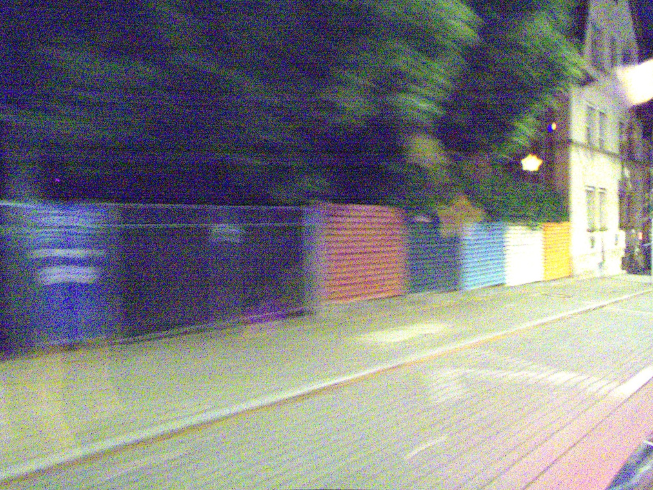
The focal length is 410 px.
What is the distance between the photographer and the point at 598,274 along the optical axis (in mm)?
15349

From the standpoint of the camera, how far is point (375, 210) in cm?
800

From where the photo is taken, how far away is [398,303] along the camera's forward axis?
8298mm

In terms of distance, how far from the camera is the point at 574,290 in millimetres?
11185

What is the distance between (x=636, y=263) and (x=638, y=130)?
237 inches

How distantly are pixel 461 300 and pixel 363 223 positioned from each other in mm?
2802

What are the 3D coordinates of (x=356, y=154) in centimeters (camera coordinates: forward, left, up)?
(1131, -83, 244)

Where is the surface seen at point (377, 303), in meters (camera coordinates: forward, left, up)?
(7.92, -1.00, -1.09)

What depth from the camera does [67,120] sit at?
15.9ft

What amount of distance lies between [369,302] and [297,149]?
307cm

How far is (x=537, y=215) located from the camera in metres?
12.1

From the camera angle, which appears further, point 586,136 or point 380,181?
point 586,136

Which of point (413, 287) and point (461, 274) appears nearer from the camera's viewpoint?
point (413, 287)

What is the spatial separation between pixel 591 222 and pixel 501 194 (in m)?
7.22

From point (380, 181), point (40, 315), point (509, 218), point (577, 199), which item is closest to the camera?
point (40, 315)

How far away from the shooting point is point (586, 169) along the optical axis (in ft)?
47.9

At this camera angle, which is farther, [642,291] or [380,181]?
[642,291]

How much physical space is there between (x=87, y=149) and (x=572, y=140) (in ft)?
47.5

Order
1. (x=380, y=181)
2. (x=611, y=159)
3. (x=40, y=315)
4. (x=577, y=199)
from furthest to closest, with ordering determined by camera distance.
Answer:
(x=611, y=159), (x=577, y=199), (x=380, y=181), (x=40, y=315)

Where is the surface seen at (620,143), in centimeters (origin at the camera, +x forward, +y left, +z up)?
(1702, -1248, 412)

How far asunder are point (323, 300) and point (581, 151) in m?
12.2

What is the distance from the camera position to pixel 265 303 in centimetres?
786

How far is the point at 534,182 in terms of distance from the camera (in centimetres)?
1354
